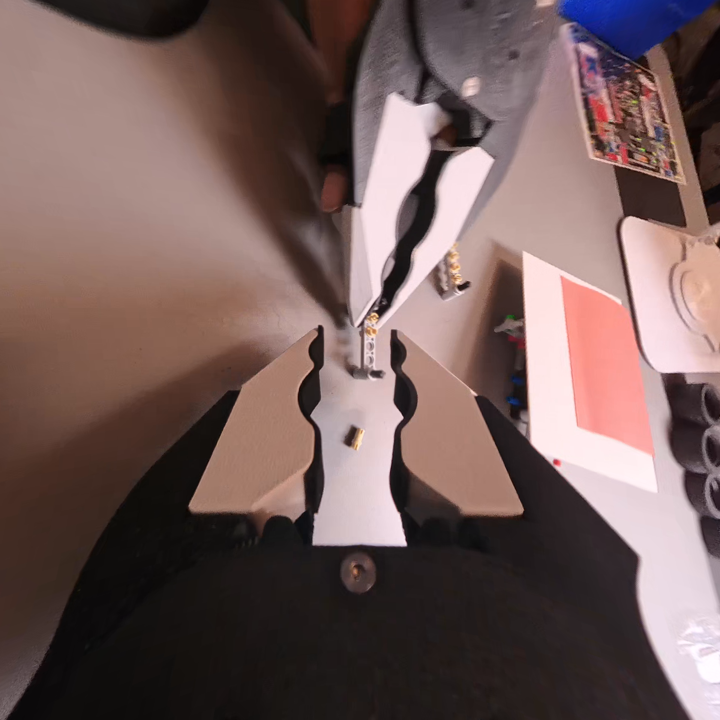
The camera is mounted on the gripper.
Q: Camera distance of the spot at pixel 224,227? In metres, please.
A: 0.168 m.
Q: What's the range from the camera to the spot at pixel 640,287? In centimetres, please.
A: 31.0 cm.
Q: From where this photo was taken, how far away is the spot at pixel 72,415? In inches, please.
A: 5.2 in.
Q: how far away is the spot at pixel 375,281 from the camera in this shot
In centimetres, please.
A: 15.3 cm.
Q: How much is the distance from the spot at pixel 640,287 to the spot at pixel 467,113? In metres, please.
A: 0.302 m.
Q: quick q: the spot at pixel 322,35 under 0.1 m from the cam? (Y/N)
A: N.
